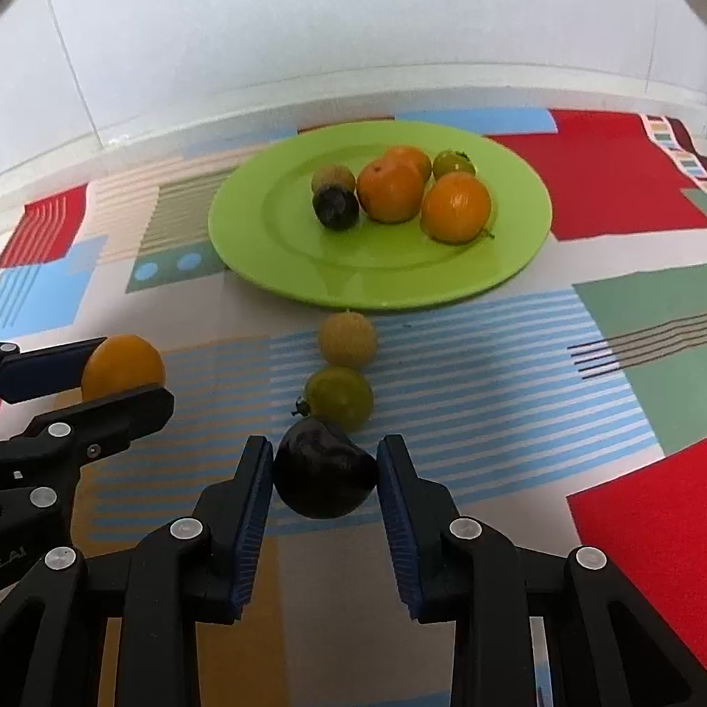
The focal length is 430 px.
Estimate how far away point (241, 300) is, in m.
0.235
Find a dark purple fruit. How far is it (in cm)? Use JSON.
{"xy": [323, 477], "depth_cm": 11.2}
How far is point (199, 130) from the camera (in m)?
0.340
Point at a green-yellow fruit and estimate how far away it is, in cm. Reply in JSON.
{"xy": [346, 335], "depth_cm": 18.1}
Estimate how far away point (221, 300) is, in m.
0.237
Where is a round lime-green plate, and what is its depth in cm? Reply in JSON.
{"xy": [266, 232], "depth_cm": 25.7}
